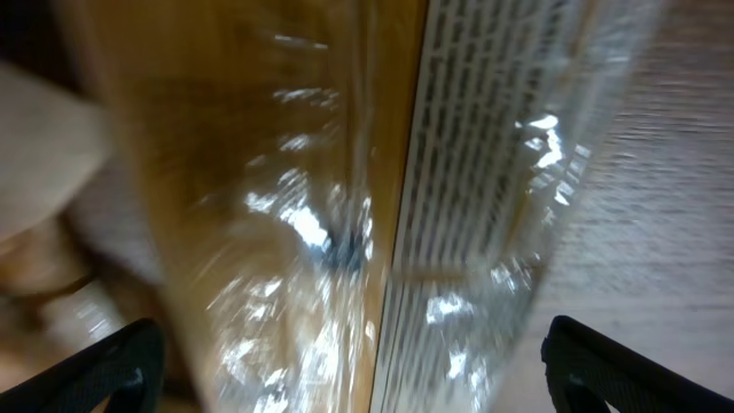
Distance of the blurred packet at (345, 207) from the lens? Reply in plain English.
9.7cm from the camera.

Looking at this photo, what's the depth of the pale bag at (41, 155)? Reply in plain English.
I'd estimate 8.7cm.

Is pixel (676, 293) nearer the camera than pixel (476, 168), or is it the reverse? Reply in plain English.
Pixel (476, 168).

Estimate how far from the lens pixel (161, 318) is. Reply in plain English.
Looks like 11.4cm.

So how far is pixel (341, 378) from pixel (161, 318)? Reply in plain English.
It comes to 6.4cm.

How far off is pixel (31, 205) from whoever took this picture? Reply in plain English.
I'd estimate 9.3cm.

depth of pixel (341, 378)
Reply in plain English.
13.4cm.

